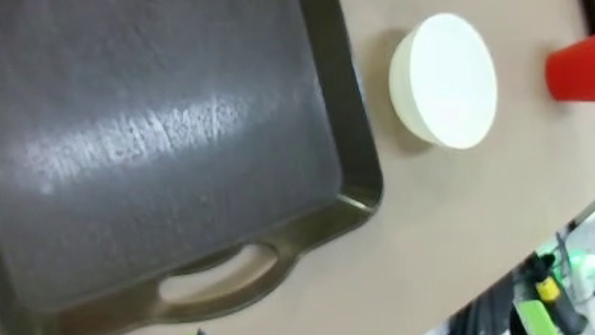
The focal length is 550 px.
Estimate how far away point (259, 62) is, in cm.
39.6
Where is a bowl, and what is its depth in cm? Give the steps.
Position in the image: (444, 87)
Edges: (443, 14), (443, 146)
Apparent size = 146 - 14 = 132 px
Real size ≈ 11.2 cm
Distance = focal length × real size / apparent size = 550 × 11.2 / 132 = 46.7 cm
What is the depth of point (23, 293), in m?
0.280
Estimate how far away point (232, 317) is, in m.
0.362
